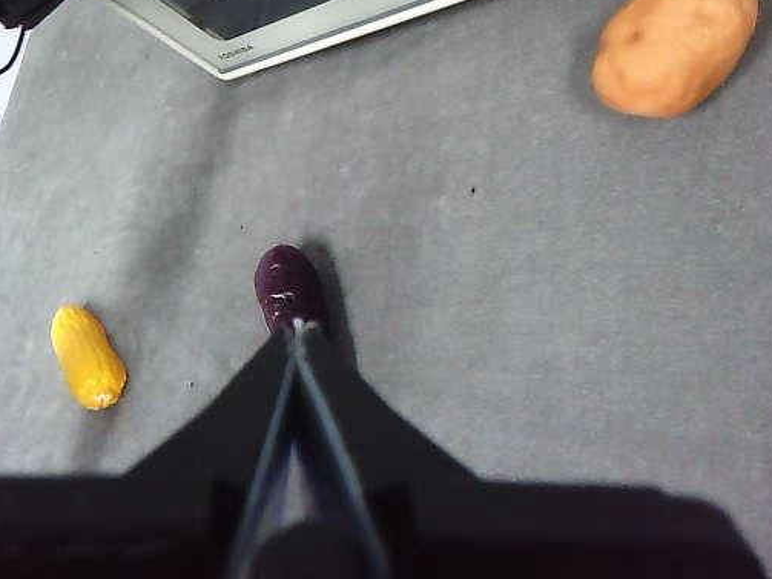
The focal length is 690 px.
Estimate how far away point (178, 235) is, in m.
0.65
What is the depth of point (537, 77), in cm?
45.7
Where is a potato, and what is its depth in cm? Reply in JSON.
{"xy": [674, 36], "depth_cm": 35.2}
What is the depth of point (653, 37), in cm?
35.7
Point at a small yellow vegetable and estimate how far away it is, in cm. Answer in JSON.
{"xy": [89, 358], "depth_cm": 61.0}
